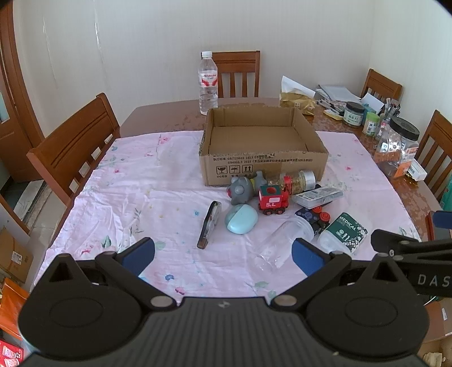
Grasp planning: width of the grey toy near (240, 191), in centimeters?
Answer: 4.9 centimeters
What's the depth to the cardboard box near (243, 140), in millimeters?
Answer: 534 millimeters
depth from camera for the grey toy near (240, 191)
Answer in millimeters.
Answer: 373 millimeters
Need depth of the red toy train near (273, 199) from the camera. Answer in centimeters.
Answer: 34.4 centimeters
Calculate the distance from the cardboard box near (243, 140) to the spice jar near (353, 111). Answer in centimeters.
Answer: 42.8 centimeters
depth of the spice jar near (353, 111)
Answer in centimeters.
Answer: 59.0 centimeters
